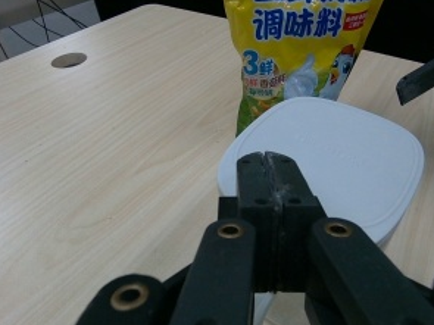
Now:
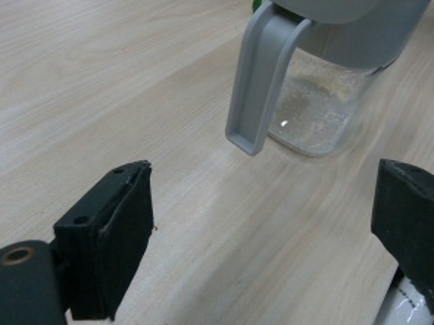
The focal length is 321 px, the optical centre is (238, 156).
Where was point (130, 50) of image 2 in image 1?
[117, 218]
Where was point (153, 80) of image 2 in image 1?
[141, 254]
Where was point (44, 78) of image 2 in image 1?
[33, 273]
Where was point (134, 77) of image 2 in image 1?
[122, 254]
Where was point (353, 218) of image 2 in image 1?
out of view
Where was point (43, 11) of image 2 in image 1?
[34, 180]
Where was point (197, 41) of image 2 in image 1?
[184, 192]
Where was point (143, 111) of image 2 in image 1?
hidden
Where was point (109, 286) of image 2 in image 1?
on the gripper
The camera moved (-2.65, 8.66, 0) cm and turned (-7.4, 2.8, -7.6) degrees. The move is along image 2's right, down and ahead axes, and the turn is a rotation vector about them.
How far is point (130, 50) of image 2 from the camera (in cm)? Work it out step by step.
In image 1: (117, 218)
Lens distortion: small
Corrected for the turn = (117, 218) rotated by (7.4, -2.8, 7.6) degrees = (96, 159)
Parallax in y = 159 - 50 = 109 px
Pixels from centre = 159 - 156 = 3 px
Depth = (focal length * move down - pixels from centre * move ahead) / parallax = (321 * 8.66 - 3 * 0) / 109 = (2779.86 - 0) / 109 = 2779.86 / 109 = 25.5 cm
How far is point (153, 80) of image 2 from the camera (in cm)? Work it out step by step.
In image 1: (141, 254)
Lens distortion: small
Corrected for the turn = (141, 254) rotated by (7.4, -2.8, 7.6) degrees = (117, 197)
Parallax in y = 197 - 80 = 117 px
Pixels from centre = 197 - 156 = 41 px
Depth = (focal length * move down - pixels from centre * move ahead) / parallax = (321 * 8.66 - 41 * 0) / 117 = (2779.86 - 0) / 117 = 2779.86 / 117 = 23.8 cm
